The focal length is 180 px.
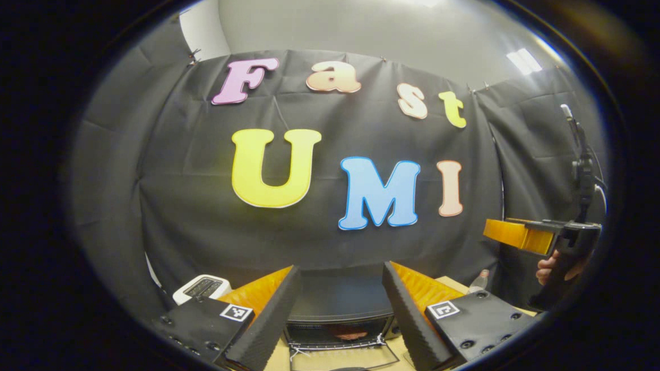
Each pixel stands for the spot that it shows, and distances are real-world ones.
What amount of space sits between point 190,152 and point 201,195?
0.222 m

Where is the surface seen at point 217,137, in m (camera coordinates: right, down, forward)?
(-0.464, -0.223, 0.615)

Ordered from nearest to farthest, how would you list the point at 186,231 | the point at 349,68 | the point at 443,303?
the point at 443,303, the point at 186,231, the point at 349,68

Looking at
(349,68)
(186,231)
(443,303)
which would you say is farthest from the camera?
(349,68)

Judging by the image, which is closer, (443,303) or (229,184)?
(443,303)

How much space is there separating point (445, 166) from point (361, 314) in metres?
0.809

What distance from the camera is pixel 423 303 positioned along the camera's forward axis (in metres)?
0.069

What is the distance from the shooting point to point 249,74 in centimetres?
66.6

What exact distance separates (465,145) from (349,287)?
1.007 meters

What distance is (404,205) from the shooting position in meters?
0.710

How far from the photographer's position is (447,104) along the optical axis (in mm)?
799

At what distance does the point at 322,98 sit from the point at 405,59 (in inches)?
30.56

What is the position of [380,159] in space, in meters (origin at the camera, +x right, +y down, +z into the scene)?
(0.207, -0.121, 0.717)

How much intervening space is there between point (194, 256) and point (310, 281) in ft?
1.738

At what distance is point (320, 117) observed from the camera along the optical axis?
69.2 cm

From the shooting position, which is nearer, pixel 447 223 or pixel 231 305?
pixel 231 305

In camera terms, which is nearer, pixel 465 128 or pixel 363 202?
pixel 363 202

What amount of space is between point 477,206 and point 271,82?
4.211 ft

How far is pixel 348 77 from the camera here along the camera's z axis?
0.725 m

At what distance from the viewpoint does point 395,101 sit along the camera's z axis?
750mm

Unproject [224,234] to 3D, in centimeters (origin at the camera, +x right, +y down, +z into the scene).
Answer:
(-40.7, 21.2, 58.7)

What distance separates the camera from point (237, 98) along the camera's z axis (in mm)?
652

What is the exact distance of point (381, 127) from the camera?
0.728 meters
